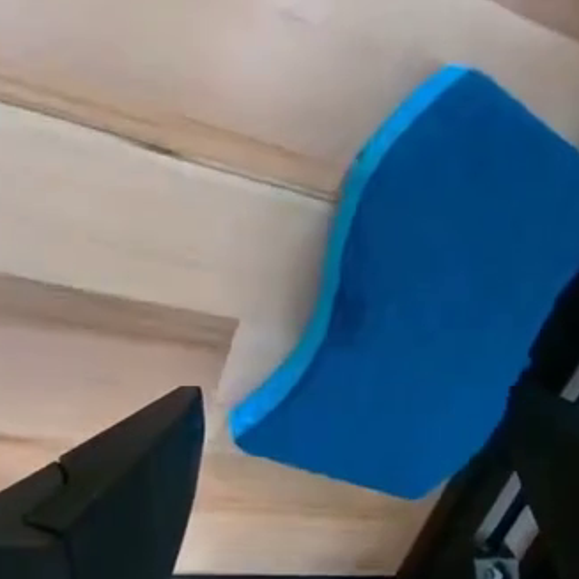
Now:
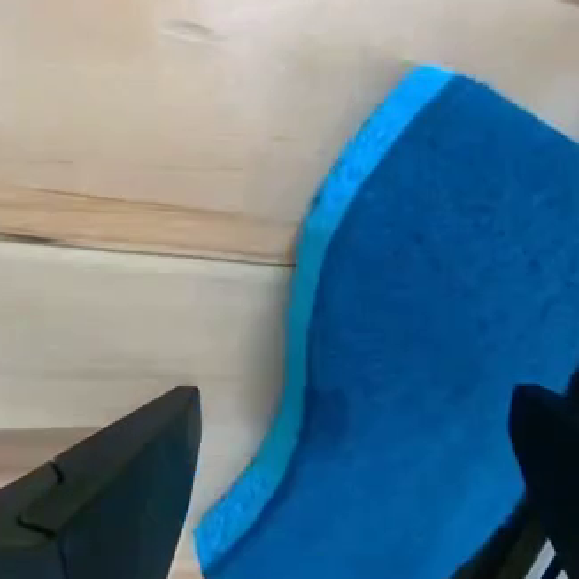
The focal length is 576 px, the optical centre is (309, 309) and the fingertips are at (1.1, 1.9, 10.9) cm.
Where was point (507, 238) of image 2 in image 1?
[501, 199]
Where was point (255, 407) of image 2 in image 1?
[294, 314]
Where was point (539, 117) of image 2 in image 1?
[537, 117]
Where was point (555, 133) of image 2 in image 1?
[545, 125]
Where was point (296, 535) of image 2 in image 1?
[312, 419]
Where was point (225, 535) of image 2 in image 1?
[257, 412]
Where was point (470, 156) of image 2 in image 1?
[480, 132]
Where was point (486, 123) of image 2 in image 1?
[495, 109]
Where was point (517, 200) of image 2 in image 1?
[510, 175]
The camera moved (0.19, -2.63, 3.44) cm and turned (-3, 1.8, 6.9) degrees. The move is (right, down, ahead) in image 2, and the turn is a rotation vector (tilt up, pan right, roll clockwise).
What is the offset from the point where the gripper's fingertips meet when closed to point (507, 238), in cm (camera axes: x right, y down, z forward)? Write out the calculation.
In image 1: (501, 199)
Lens distortion: small
Without the rotation = (501, 199) rotated by (3, -1.8, -6.9) degrees = (467, 147)
Shift in y = 147 - 238 = -91 px
Pixels from centre = 147 - 309 = -162 px
Depth = (focal length · move down - pixels from centre · move ahead) / shift = (576 · (-2.63) - (-162) · 3.44) / (-91) = (-1514.88 - (-557.28)) / (-91) = -957.6 / (-91) = 10.5 cm
Right of the camera = (x - centre x) · depth / focal length = (507 - 309) · 10.5 / 576 = 3.6 cm
Down from the camera = (y - centre y) · depth / focal length = (238 - 309) · 10.5 / 576 = -1.3 cm
From the fingertips = (right, down, depth) - fingertips = (3.6, -1.3, 10.5) - (1.1, 1.9, 10.9) = (2.5, -3.2, -0.4) cm
Would the fingertips close on that exact spot? no
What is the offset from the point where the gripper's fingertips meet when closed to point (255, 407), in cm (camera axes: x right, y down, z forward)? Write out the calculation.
In image 1: (294, 314)
Lens distortion: small
Without the rotation = (294, 314) rotated by (3, -1.8, -6.9) degrees = (275, 287)
Shift in y = 287 - 407 = -120 px
Pixels from centre = 287 - 309 = -22 px
Depth = (focal length · move down - pixels from centre · move ahead) / shift = (576 · (-2.63) - (-22) · 3.44) / (-120) = (-1514.88 - (-75.68)) / (-120) = -1439.2 / (-120) = 12.0 cm
Right of the camera = (x - centre x) · depth / focal length = (255 - 309) · 12.0 / 576 = -1.1 cm
Down from the camera = (y - centre y) · depth / focal length = (407 - 309) · 12.0 / 576 = 2.0 cm
From the fingertips = (right, down, depth) - fingertips = (-1.1, 2.0, 12.0) - (1.1, 1.9, 10.9) = (-2.2, 0.1, 1.1) cm
Would the fingertips close on that exact spot? maybe
